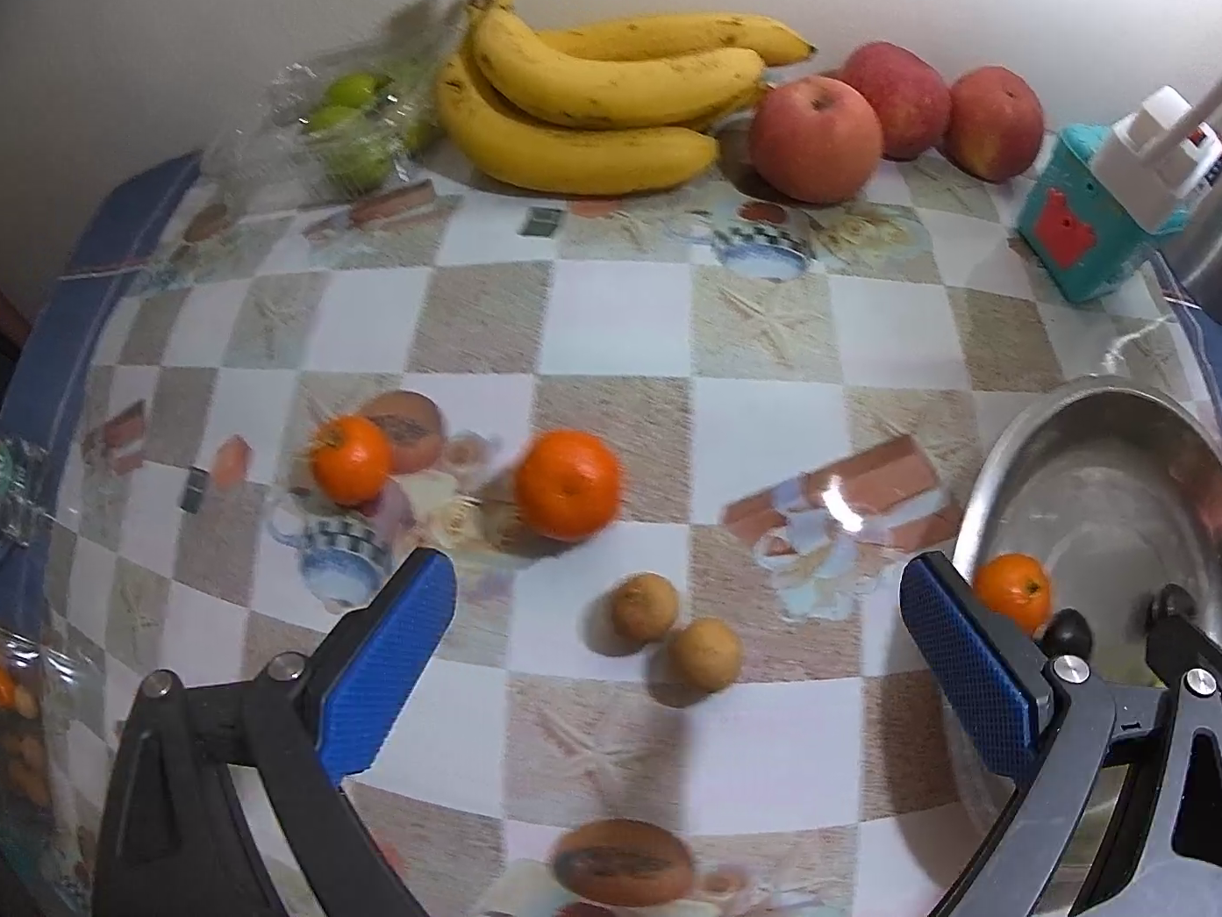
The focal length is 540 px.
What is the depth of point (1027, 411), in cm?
19.0
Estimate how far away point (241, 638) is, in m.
0.17
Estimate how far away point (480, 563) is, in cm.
19.5
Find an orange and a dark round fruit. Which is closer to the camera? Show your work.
Orange: pixel (568, 475), depth ~ 17.8 cm
Dark round fruit: pixel (1066, 637), depth ~ 15.8 cm
Comparison: 15.8 < 17.8
Answer: dark round fruit
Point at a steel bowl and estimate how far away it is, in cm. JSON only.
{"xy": [1104, 483], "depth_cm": 20.7}
